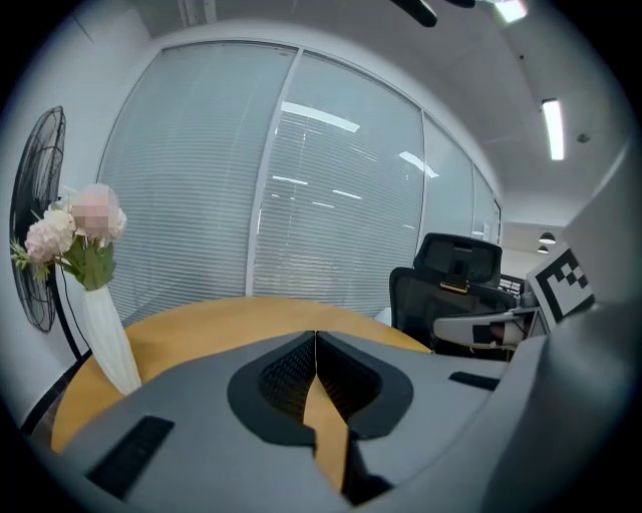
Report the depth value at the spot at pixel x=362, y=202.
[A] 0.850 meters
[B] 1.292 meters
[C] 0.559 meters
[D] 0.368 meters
A
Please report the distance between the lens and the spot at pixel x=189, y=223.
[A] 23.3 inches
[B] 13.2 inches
A
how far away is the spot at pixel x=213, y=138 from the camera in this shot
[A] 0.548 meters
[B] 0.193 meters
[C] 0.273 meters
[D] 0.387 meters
A
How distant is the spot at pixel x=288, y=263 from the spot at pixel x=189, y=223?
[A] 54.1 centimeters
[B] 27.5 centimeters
A
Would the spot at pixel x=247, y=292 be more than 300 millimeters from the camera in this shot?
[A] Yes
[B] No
A
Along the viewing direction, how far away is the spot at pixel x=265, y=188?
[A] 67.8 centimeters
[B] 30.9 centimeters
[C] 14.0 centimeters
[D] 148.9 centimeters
A
